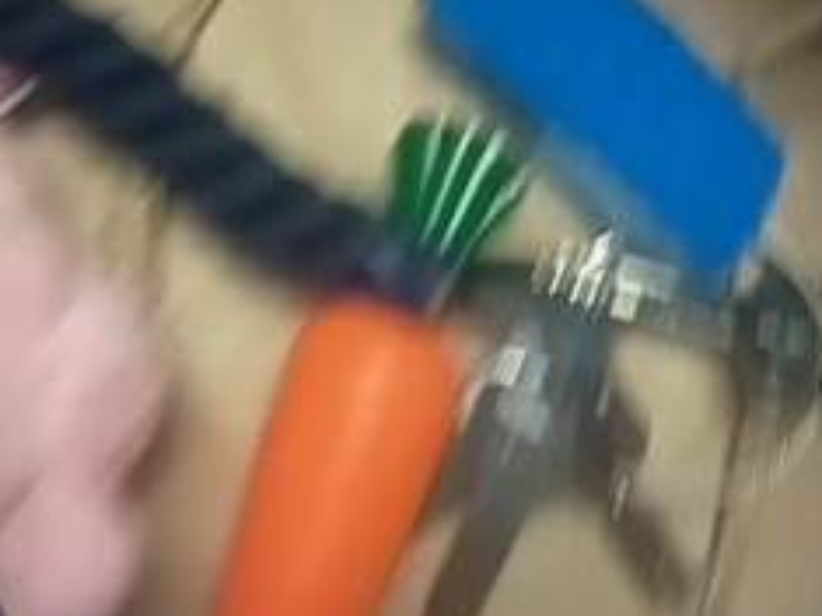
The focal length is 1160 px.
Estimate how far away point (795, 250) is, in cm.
20.7
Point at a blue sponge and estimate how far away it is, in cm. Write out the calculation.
Pixel: (648, 134)
Opposite edges: (546, 146), (667, 25)
Size in pixels = sqrt((667 - 546)^2 + (146 - 25)^2) = 171 px
Physical size: about 2.9 cm
Distance = focal length * physical size / size in pixels = 1160 * 2.9 / 171 = 19.7 cm
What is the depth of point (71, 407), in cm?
15.8
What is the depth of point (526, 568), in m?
0.20
